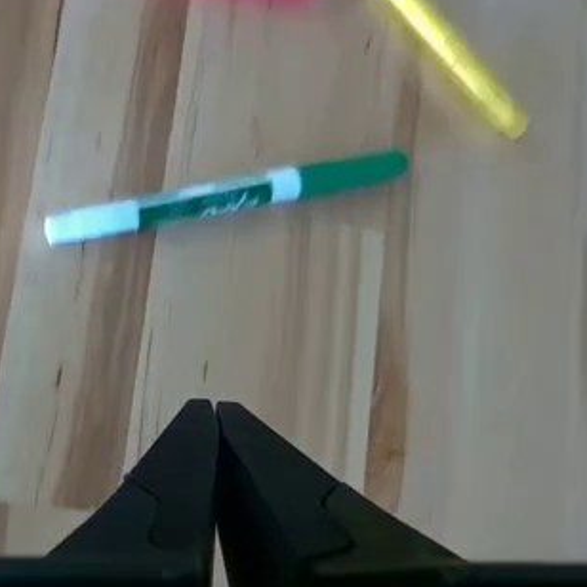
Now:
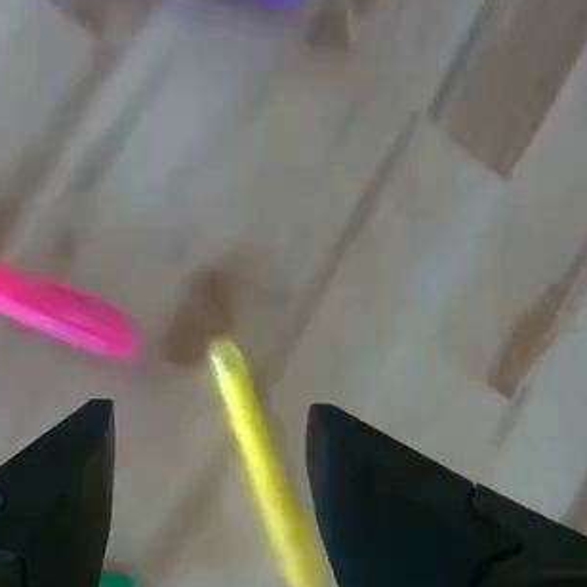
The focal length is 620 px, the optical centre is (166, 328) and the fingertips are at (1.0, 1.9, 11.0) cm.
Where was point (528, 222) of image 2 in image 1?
out of view
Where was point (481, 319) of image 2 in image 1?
out of view
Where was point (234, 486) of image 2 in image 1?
[428, 69]
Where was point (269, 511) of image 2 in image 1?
[461, 74]
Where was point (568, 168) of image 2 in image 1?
out of view
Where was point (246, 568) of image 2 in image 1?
[463, 128]
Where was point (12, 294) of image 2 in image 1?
out of view
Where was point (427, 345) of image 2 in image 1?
out of view
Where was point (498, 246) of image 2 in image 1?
out of view
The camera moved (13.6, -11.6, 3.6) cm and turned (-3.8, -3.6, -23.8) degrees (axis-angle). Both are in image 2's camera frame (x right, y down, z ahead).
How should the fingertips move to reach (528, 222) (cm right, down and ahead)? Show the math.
Same point in image 1: out of view, so can't triangulate
Depth ≈ 21.4 cm
Right of the camera = (x − centre x) × depth ÷ focal length = (528 − 166) × 21.4 ÷ 620 = 12.5 cm
Down from the camera = (y − centre y) × depth ÷ focal length = (222 − 328) × 21.4 ÷ 620 = -3.7 cm
Offset = (right, down, depth) − fingertips = (12.5, -3.7, 21.4) − (1.0, 1.9, 11.0) = (11.5, -5.6, 10.4) cm
If I closed now, would that point be between the fingertips? no
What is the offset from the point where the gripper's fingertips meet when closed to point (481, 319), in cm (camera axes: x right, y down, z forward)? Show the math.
Same point in image 1: out of view, so can't triangulate
Depth ≈ 21.3 cm
Right of the camera = (x − centre x) × depth ÷ focal length = (481 − 166) × 21.3 ÷ 620 = 10.8 cm
Down from the camera = (y − centre y) × depth ÷ focal length = (319 − 328) × 21.3 ÷ 620 = -0.3 cm
Offset = (right, down, depth) − fingertips = (10.8, -0.3, 21.3) − (1.0, 1.9, 11.0) = (9.8, -2.2, 10.3) cm
If I closed now, would that point be between the fingertips? no
